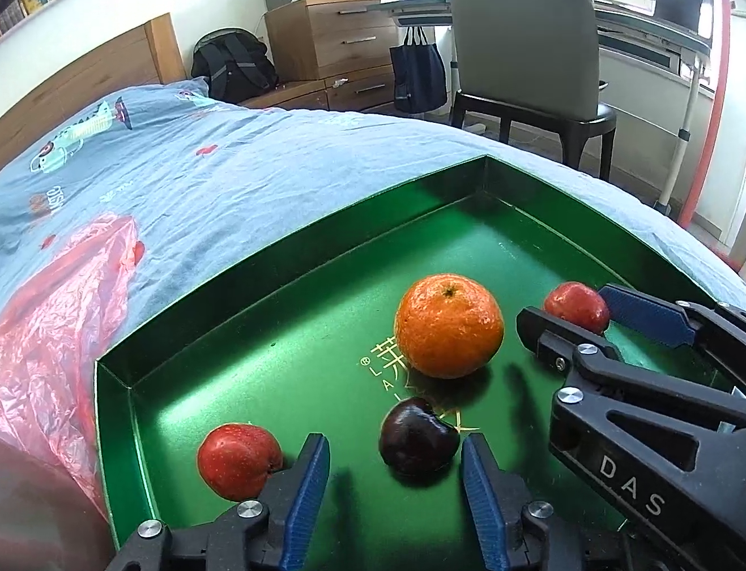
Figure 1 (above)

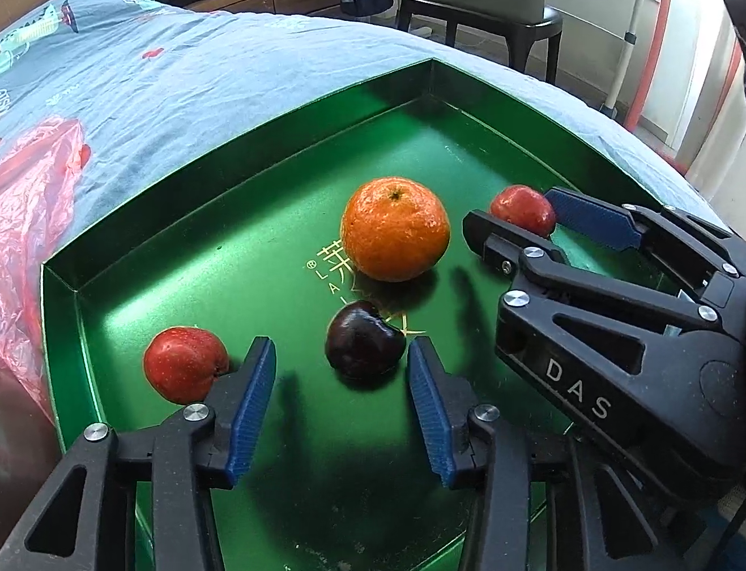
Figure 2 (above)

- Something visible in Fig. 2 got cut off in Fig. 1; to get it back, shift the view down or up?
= down
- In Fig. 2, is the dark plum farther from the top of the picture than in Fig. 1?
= no
